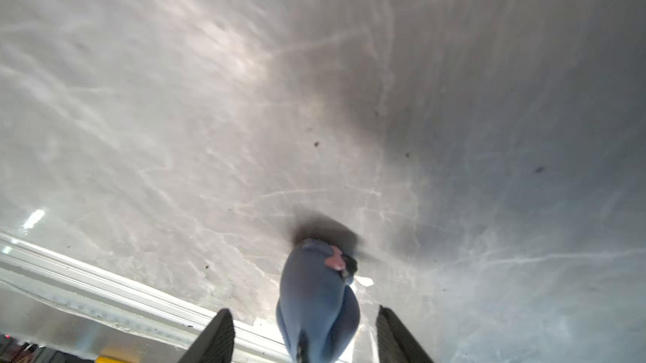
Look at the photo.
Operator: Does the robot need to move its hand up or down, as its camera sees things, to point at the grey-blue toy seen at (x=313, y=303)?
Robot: Up
